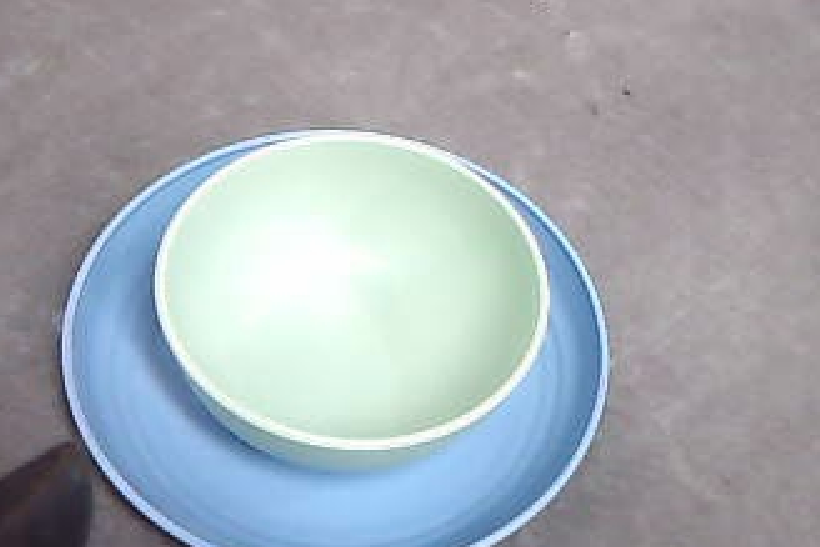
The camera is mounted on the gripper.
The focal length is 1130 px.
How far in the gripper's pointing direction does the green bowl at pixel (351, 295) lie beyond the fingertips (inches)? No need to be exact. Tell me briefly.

Close to 12 inches.

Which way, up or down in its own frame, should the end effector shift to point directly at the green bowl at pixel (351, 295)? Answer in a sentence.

Shift down.

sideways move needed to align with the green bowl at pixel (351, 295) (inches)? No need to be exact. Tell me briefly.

Probably 2 inches left.

